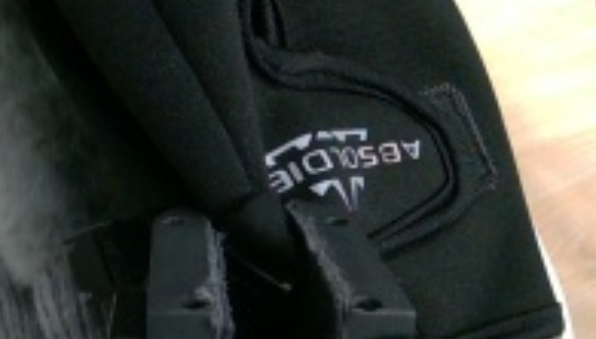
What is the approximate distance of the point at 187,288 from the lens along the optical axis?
3.15 inches

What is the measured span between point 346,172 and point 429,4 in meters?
0.054

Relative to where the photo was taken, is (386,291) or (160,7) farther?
(160,7)

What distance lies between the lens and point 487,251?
156 mm

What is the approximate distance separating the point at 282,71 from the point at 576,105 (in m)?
0.385

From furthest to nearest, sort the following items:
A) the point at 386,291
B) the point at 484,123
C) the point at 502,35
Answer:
the point at 502,35 → the point at 484,123 → the point at 386,291

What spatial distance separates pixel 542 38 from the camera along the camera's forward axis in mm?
483

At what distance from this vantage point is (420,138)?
0.151 m

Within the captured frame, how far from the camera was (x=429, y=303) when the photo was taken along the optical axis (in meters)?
0.139

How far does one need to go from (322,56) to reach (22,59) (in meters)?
0.107

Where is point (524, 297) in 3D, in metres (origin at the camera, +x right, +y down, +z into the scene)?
(0.052, 0.030, 0.162)

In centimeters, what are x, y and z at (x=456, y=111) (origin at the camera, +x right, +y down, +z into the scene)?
(3.5, -1.3, 16.1)

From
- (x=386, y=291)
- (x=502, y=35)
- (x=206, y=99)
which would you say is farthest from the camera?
(x=502, y=35)

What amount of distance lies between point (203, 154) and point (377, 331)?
0.038 meters

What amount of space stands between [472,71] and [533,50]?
1.062ft

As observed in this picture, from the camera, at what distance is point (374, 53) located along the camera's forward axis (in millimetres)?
151

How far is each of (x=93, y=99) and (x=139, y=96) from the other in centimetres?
1.6

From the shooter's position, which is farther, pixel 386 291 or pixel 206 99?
pixel 206 99

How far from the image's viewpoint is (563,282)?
1.238ft

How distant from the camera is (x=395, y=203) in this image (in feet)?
0.458

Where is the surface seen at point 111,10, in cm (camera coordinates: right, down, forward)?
(-2.8, -2.4, 9.8)

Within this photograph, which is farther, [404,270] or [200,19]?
[404,270]

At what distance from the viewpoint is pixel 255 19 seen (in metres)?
0.140
